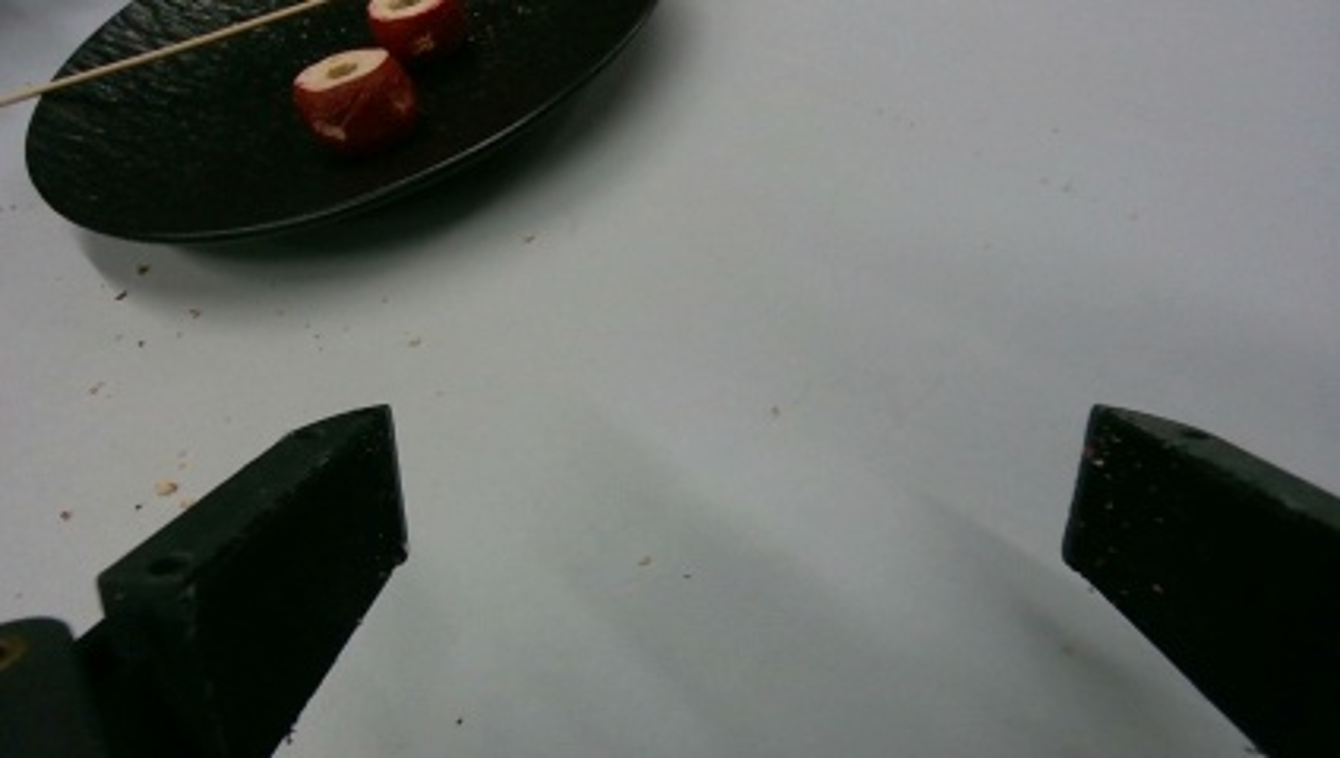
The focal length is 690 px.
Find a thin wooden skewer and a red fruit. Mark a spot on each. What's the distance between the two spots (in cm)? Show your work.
Thin wooden skewer: at (225, 33), depth ≈ 24.9 cm
Red fruit: at (355, 102), depth ≈ 17.9 cm
Gap in the image plane ≈ 9.6 cm
Depth gap = 24.9 − 17.9 = 7.0 cm
Distance = √(gap in the image plane² + depth gap²) = √(9.6² + 7.0²) = 11.9 cm
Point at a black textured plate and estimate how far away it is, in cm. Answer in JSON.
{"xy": [175, 153], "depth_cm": 20.7}
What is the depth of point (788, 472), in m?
0.128
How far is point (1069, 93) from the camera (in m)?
0.177
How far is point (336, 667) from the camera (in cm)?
12.0
